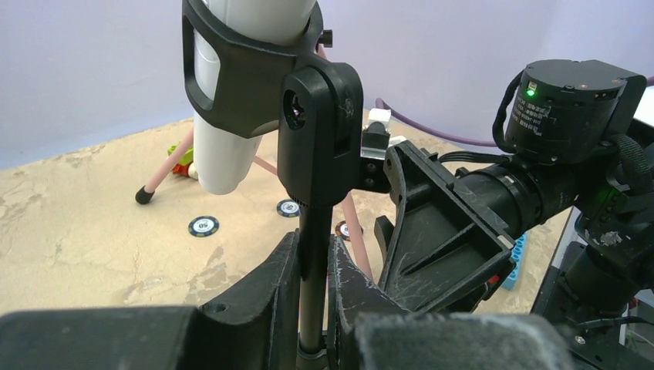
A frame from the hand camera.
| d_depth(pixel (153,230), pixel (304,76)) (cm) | 34.8 |
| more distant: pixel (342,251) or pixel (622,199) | pixel (622,199) |
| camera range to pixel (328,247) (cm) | 12.3 |
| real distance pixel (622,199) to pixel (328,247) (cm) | 24.2 |
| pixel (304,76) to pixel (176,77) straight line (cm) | 71.6 |
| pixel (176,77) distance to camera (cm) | 69.7 |
